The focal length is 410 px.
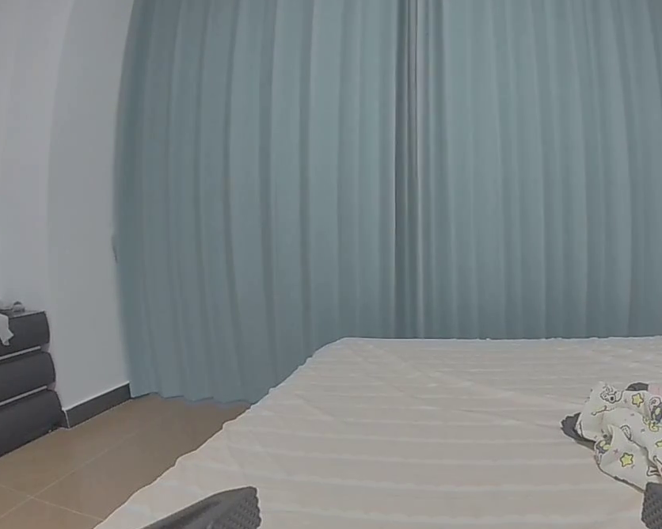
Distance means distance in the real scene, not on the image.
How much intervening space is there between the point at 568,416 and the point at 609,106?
1583mm

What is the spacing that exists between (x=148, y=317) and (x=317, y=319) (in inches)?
38.28

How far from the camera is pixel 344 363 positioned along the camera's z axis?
1.268 m

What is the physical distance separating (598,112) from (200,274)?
6.868 feet

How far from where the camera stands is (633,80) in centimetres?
151.1

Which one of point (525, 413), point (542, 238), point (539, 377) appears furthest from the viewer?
point (542, 238)

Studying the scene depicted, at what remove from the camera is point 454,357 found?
1.243 meters

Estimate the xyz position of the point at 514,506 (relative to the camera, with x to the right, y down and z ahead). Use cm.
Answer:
(22.5, 32.1, 44.6)

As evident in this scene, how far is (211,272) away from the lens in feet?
6.972

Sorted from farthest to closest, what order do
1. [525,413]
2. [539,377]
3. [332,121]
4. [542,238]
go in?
[332,121] > [542,238] > [539,377] > [525,413]

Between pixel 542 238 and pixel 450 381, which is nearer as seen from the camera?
pixel 450 381

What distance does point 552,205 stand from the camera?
163.9 centimetres

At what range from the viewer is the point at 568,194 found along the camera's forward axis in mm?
1617

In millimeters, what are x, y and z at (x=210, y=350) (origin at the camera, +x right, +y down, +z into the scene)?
(-640, 436, 2156)

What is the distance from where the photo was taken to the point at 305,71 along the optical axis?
1942mm

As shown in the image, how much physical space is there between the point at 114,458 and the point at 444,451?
151.8 centimetres

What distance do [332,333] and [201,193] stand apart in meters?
0.964

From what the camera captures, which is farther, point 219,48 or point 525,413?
point 219,48

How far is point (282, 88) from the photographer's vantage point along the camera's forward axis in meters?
1.976

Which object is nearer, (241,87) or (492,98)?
(492,98)

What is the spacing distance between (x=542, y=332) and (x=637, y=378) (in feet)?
2.783

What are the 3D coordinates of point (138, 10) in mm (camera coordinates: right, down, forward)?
(-1195, -1461, 2206)

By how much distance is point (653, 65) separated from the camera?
4.841 feet
